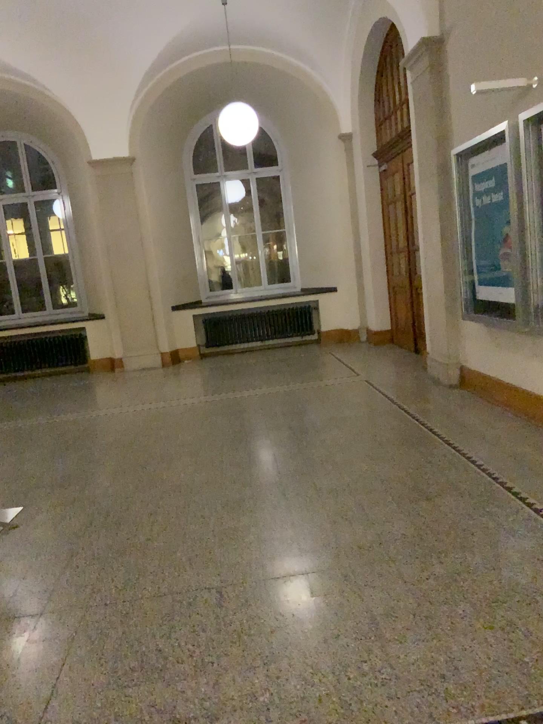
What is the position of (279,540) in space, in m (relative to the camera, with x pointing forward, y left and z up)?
(3.09, -0.05, -0.95)

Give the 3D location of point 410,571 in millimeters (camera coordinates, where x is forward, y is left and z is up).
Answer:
(2646, -615, -955)

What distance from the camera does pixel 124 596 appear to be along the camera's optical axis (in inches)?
106

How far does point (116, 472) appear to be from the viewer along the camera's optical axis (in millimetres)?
4453

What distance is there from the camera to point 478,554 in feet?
8.92

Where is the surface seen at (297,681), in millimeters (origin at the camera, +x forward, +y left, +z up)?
(2037, -90, -1108)

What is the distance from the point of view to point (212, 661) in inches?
86.3

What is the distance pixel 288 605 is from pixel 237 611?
0.21 meters

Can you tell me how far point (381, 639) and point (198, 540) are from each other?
1.26 m

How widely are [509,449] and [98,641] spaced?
285 centimetres

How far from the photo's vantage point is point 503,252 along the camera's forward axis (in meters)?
4.61

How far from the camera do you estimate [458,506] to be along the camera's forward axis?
10.6 feet

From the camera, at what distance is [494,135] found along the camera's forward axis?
4.40 m

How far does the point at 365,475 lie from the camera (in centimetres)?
385

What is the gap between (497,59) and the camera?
439 centimetres

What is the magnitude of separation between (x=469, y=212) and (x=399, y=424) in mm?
1844

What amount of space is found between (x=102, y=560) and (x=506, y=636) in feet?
6.37

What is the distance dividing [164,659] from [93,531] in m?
1.36
